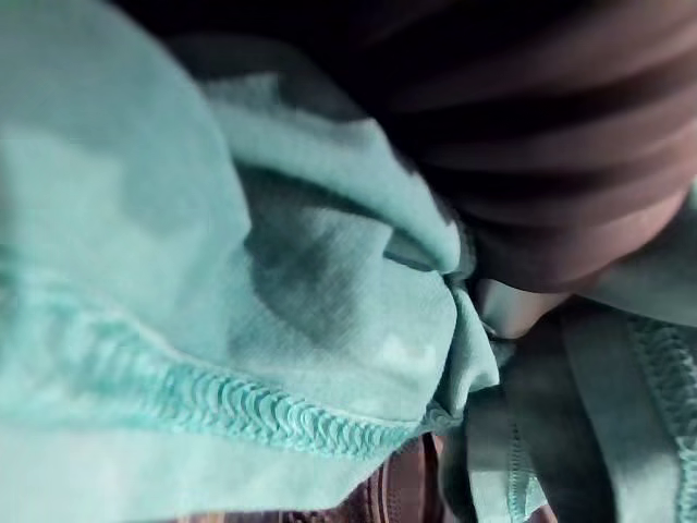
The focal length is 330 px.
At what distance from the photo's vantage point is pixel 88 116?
5.2 cm

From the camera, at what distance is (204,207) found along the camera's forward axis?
6.8cm

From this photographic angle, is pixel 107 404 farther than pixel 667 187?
No

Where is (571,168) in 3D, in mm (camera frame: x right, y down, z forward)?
(47, -23, 72)

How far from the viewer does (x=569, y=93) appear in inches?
2.53

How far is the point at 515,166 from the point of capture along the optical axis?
70mm

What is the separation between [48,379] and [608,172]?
11.5 centimetres

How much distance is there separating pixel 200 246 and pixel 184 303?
0.013 metres

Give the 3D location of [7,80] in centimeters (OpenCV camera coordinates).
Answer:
(-5.3, -2.9, 4.9)

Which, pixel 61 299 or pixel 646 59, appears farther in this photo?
pixel 646 59

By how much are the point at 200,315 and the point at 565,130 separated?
87 millimetres

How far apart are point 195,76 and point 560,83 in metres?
0.071

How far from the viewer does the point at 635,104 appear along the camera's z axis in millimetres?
71

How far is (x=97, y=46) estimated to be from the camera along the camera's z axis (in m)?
0.052

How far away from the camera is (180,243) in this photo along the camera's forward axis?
2.63 inches

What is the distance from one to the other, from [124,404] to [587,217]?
11.2 centimetres

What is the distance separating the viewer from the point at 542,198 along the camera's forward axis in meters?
0.072

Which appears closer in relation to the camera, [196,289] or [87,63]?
[87,63]

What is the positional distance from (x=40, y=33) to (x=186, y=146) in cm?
2.4

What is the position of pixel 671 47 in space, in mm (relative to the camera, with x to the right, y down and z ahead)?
(63, -45, 64)

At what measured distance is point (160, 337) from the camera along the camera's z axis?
0.067m
